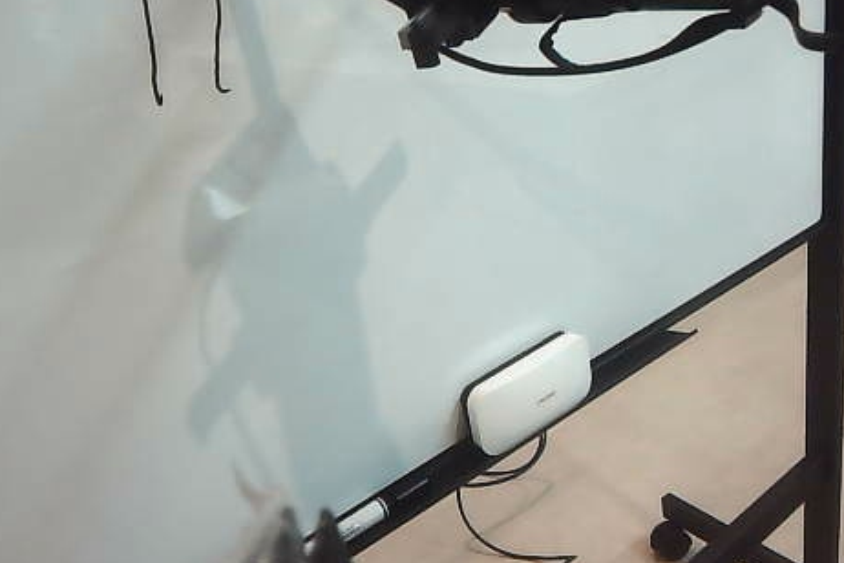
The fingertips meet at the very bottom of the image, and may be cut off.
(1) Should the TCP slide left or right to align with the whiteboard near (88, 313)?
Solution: Left.
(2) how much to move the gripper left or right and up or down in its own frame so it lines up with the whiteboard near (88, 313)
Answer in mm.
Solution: Left 167 millimetres, down 212 millimetres.
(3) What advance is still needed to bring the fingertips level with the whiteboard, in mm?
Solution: 331 millimetres.
